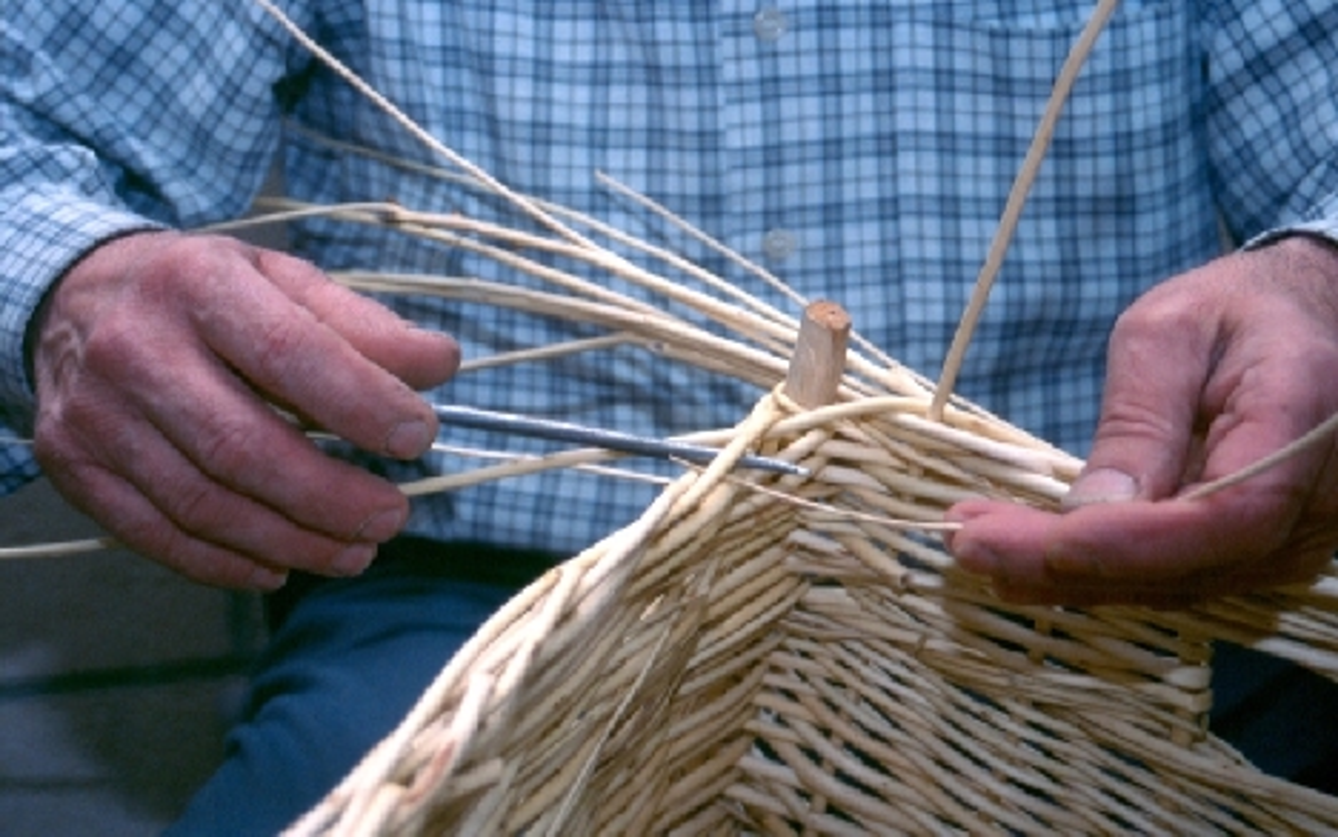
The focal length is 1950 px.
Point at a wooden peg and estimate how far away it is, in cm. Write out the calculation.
Pixel: (819, 355)
Edge pixels: (807, 407), (830, 301)
Apparent size = sqrt((830 - 807)^2 + (407 - 301)^2) = 108 px
Physical size ≈ 4.0 cm
Depth = focal length * physical size / apparent size = 1950 * 4.0 / 108 = 72.2 cm
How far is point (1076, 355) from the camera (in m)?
0.981
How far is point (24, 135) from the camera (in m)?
0.890
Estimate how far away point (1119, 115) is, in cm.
95.4
